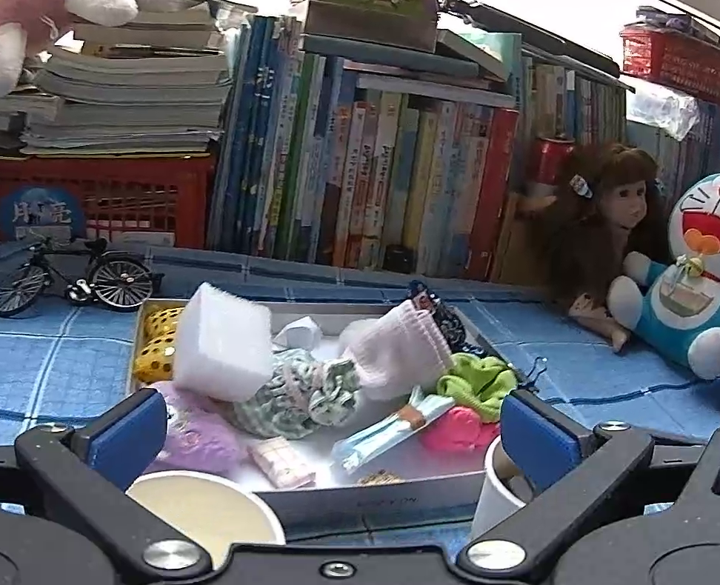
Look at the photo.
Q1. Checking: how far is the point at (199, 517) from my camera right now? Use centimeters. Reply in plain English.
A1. Relative to the camera, the point at (199, 517) sits at a depth of 21.5cm.

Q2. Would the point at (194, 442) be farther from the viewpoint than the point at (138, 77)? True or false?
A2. False

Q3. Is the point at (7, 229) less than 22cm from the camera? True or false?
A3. False

